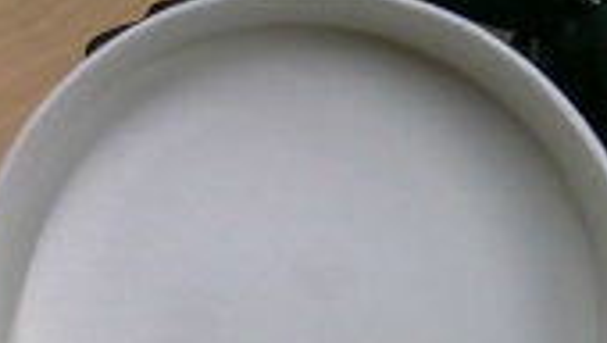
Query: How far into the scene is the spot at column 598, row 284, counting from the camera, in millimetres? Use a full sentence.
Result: Along the camera's viewing axis, the spot at column 598, row 284 is 78 millimetres out.
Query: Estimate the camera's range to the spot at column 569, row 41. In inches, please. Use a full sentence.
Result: Along the camera's viewing axis, the spot at column 569, row 41 is 6.4 inches out.
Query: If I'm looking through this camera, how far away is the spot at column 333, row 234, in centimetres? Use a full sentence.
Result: The spot at column 333, row 234 appears at a camera distance of 7.8 centimetres.
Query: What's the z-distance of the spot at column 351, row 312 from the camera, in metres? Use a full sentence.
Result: The distance from the camera to the spot at column 351, row 312 is 0.077 metres.
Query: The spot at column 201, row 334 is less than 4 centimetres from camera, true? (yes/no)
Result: no
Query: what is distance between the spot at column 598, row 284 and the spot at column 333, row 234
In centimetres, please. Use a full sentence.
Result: A straight line from the spot at column 598, row 284 to the spot at column 333, row 234 would be 2.5 centimetres long.
